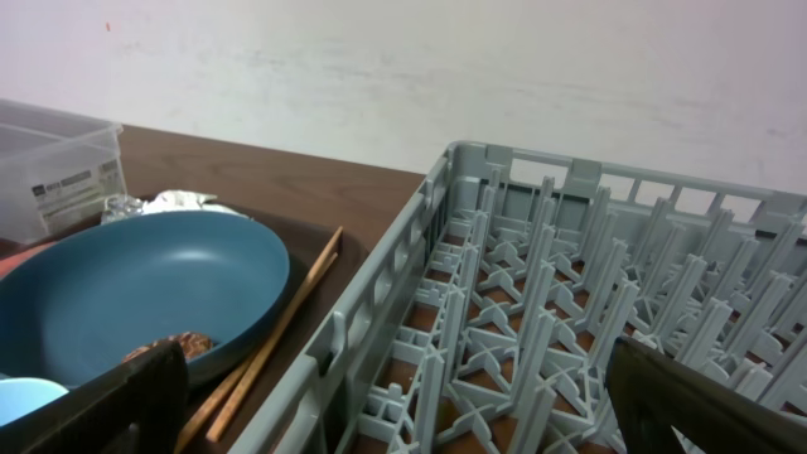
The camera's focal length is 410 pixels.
how far ahead of the gripper tips is the light-blue cup along its axis
Reply in plain English.
60 millimetres.
how far sideways is the light-blue cup from the tool tip
Reply in plain English.
Estimate: 165 millimetres to the left.
After going 100 millimetres forward, am I still short of the blue plate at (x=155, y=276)?
Yep.
